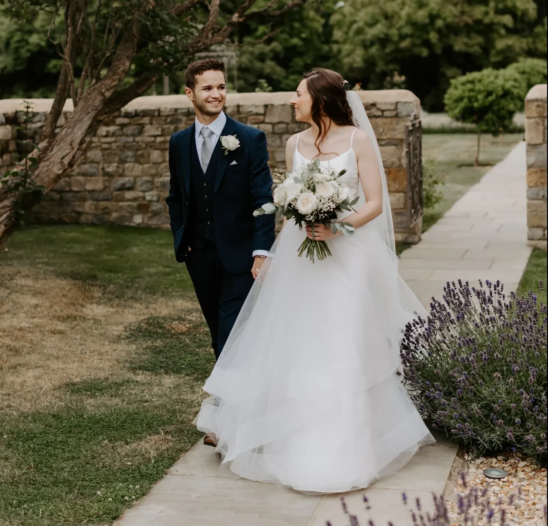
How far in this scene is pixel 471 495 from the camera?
110 inches

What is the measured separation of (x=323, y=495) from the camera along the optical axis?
3.75m

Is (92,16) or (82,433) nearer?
(82,433)

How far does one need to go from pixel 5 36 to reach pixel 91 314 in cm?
2082

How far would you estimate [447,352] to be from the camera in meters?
4.33

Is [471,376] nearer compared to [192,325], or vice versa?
[471,376]

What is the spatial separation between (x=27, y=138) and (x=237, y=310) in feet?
27.8

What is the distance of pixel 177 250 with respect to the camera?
4.44 meters

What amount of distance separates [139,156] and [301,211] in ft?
28.4

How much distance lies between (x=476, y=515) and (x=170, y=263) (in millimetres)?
6638

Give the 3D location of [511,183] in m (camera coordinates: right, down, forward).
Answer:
(4.91, -1.65, 17.19)

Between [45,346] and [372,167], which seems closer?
[372,167]

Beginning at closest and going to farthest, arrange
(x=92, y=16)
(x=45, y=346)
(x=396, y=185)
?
(x=45, y=346), (x=396, y=185), (x=92, y=16)

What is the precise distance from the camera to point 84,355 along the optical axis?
6.33 m

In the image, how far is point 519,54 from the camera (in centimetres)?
3719

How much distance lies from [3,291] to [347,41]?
32441 millimetres

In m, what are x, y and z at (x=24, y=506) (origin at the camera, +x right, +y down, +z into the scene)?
(-1.13, 1.10, 3.76)

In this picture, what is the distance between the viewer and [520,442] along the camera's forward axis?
4055 mm

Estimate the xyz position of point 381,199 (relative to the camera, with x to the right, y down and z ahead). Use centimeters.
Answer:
(51, -31, 400)

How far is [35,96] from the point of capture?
26281 millimetres

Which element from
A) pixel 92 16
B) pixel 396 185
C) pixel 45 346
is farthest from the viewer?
pixel 92 16

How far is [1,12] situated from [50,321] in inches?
163

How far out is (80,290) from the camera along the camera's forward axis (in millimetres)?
8359
